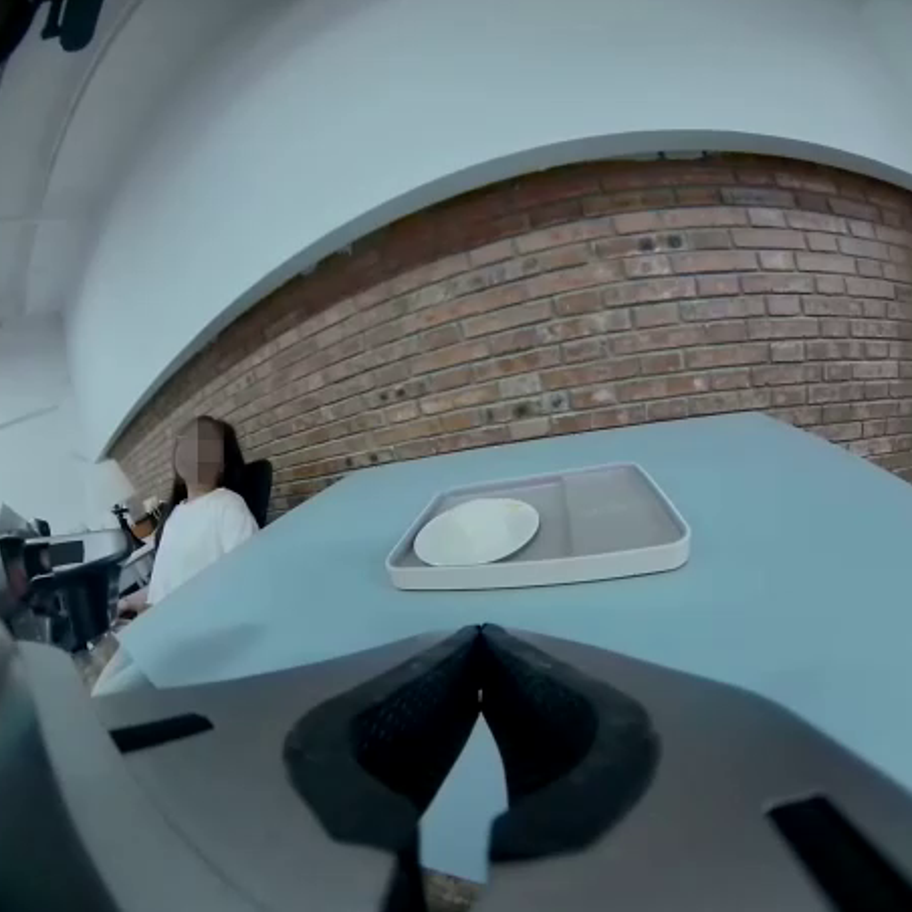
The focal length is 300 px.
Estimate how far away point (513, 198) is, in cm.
61.3
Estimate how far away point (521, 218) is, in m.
0.630
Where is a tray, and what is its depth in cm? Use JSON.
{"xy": [610, 523], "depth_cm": 32.4}
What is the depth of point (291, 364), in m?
0.936
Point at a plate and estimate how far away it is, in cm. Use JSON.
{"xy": [483, 531], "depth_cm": 37.9}
